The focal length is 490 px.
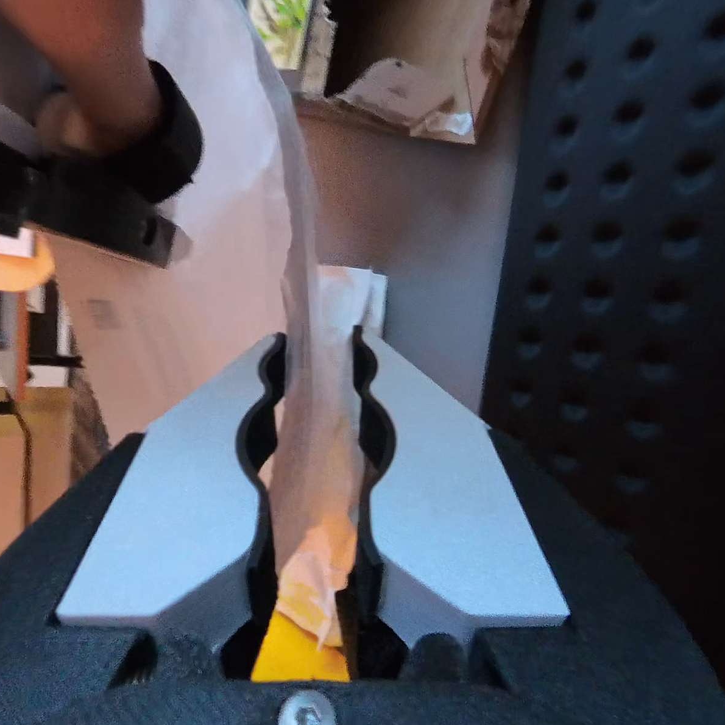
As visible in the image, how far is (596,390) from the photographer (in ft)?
0.651

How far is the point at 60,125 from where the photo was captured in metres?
0.114

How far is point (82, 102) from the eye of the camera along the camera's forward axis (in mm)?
106

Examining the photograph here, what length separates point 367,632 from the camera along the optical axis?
273 mm

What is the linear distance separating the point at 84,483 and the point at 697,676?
0.295 feet

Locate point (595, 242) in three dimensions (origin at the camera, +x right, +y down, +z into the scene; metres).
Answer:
(0.089, -0.046, 0.200)

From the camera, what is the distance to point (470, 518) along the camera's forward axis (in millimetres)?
78

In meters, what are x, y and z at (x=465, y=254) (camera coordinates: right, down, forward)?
(0.053, -0.057, 0.270)

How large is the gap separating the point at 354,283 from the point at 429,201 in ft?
0.207

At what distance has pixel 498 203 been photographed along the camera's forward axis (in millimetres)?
256

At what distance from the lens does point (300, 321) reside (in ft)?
0.487

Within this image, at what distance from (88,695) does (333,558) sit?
27.2 cm

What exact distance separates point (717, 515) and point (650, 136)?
0.438ft

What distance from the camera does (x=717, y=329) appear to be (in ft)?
0.562

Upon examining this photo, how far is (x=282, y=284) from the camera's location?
0.528 ft

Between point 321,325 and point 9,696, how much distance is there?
272 mm

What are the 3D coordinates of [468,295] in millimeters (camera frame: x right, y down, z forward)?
(54, -35, 267)
